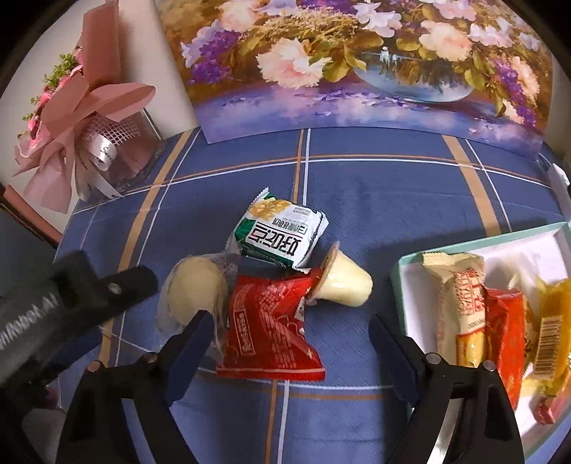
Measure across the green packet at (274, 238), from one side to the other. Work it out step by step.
Actual span ~ 5.3 cm
Edge pixels: (265, 260), (291, 202)
Span in pixels = sqrt((291 - 265)**2 + (260 - 202)**2) = 64 px
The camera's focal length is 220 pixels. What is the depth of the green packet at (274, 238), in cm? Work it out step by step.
Depth = focal length * actual span / span in pixels = 220 * 5.3 / 64 = 18.2 cm
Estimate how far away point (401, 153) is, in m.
0.22
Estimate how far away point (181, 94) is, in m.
0.28
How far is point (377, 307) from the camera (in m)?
0.15
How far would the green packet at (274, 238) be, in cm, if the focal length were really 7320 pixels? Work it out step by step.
Depth = focal length * actual span / span in pixels = 7320 * 5.3 / 64 = 606.2 cm
